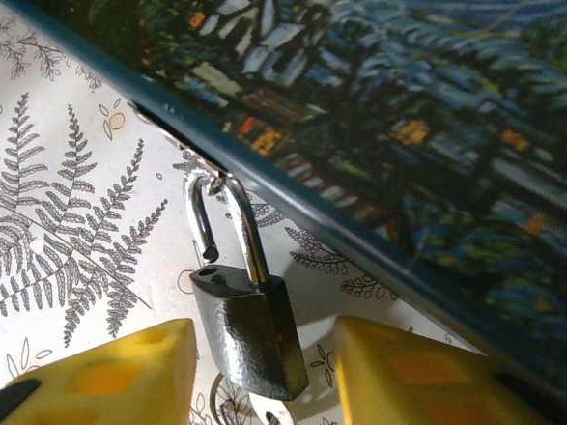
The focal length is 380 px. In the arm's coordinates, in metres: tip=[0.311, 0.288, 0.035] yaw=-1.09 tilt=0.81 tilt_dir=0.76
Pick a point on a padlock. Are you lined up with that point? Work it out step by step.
Padlock: pixel (243, 303)
Spot straight below the gripper: (265, 336)
Error right in the picture ≈ -0.004 m
Error up in the picture ≈ 0.008 m
Picture right, in the arm's axes = (cos(yaw), sin(yaw)) = (cos(-1.09), sin(-1.09)) = (0.462, -0.887)
Picture up, in the arm's axes = (-sin(yaw), cos(yaw)) = (0.887, 0.462)
Move = error right × picture right + error up × picture up = -0.004 × (0.462, -0.887) + 0.008 × (0.887, 0.462) = (0.005, 0.007) m
Target = tip + move = (0.311, 0.288) + (0.005, 0.007) = (0.316, 0.295) m
Distance to move = √(0.005² + 0.007²) = 0.009 m
Lined up (within 0.02 m)? 0.009 < 0.02, so yes
